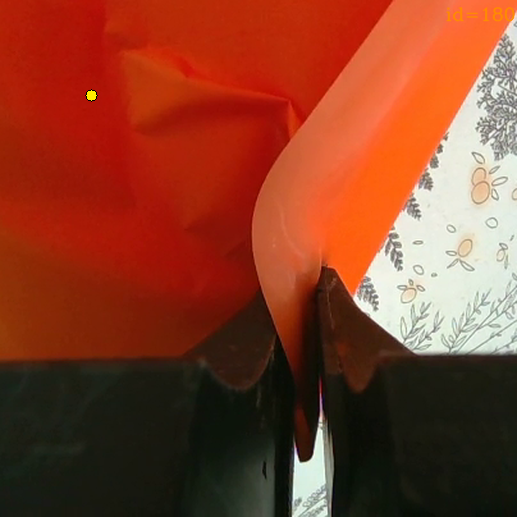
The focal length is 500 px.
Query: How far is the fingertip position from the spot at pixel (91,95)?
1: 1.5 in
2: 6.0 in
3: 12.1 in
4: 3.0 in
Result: 4
